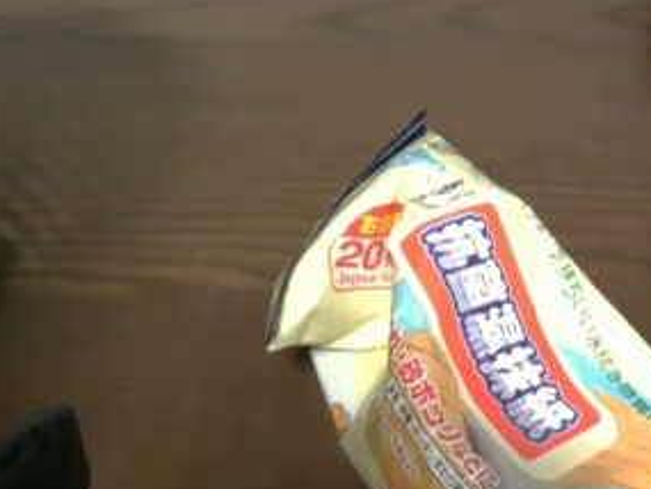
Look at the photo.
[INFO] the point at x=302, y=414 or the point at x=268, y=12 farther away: The point at x=268, y=12
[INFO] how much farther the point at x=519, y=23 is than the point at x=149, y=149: 74 mm
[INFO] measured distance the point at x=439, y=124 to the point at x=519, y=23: 131 mm
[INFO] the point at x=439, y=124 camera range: 395 mm
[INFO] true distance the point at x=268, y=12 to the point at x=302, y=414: 322 mm
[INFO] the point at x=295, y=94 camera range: 426 mm
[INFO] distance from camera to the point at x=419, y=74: 434 mm
